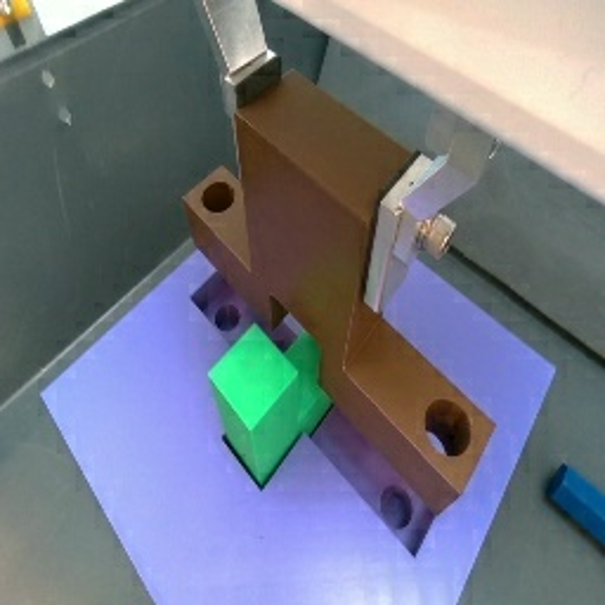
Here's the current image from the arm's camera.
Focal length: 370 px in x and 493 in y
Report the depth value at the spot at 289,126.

approximately 124mm

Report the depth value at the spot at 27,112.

approximately 239mm

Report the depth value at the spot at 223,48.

approximately 123mm

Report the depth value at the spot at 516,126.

approximately 66mm

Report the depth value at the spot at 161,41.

approximately 284mm

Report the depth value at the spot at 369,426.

approximately 169mm

